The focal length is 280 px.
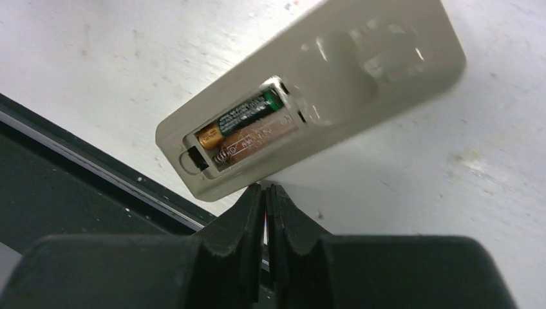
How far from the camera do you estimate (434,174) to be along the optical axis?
122 mm

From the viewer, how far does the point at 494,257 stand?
0.420ft

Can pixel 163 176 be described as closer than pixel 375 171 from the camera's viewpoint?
No

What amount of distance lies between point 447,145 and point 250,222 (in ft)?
0.29

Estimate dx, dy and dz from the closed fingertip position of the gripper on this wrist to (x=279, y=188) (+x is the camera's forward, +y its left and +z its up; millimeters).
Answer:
(-15, -7, 2)

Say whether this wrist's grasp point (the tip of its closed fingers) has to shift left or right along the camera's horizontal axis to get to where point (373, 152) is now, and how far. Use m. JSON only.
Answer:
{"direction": "right", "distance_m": 0.049}

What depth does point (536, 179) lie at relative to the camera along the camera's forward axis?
110mm

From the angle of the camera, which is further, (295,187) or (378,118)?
(295,187)

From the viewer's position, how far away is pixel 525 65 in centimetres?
9.8

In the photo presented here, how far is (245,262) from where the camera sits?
0.08 m

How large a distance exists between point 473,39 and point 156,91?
0.14m

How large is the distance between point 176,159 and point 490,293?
0.13 m

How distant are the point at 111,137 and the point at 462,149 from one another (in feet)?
0.62

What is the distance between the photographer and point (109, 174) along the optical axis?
7.65 inches

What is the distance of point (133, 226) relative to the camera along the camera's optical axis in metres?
0.20

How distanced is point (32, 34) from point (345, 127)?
187 millimetres

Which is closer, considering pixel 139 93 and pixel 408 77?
pixel 408 77

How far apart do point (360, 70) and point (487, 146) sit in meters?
0.06

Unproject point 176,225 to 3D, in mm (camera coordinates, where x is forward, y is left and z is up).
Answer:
(195, 66, -50)

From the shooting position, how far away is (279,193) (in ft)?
0.40

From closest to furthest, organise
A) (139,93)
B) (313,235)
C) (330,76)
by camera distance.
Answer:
(313,235) → (330,76) → (139,93)

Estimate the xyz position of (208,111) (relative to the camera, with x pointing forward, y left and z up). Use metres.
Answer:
(0.124, 0.028, 0.019)

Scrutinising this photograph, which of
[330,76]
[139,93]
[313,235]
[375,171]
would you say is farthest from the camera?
[139,93]

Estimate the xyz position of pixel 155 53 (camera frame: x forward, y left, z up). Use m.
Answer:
(0.142, 0.059, 0.051)

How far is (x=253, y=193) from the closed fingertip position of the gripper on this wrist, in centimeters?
2.5

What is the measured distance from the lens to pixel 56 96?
0.18 metres

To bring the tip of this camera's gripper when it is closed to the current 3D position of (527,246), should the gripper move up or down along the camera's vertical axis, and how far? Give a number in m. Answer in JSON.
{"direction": "down", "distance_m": 0.023}
